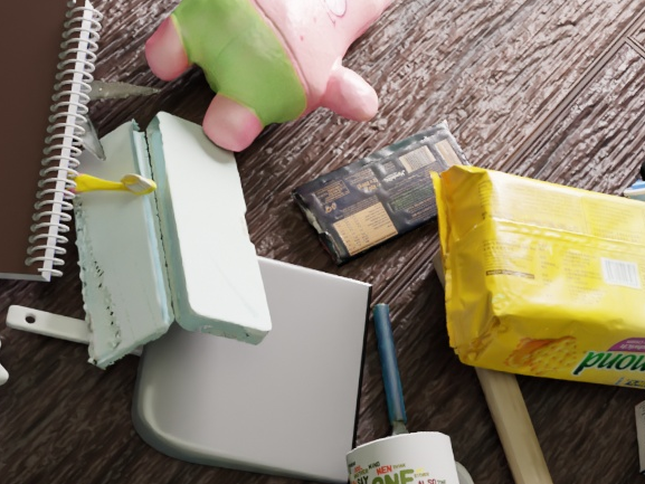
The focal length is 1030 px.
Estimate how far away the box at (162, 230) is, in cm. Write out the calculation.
Opposite edges: (160, 112), (196, 332)
True span ≈ 16.0 cm
Span in the image = √((196 - 160)² + (332 - 112)²) = 223 px
Depth = focal length × true span / span in the image = 1030 × 16.0 / 223 = 73.9 cm
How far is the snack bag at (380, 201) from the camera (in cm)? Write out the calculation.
Opposite edges: (313, 227), (465, 156)
True span ≈ 13.7 cm
Span in the image = √((465 - 313)² + (227 - 156)²) = 168 px
Depth = focal length × true span / span in the image = 1030 × 13.7 / 168 = 84.0 cm
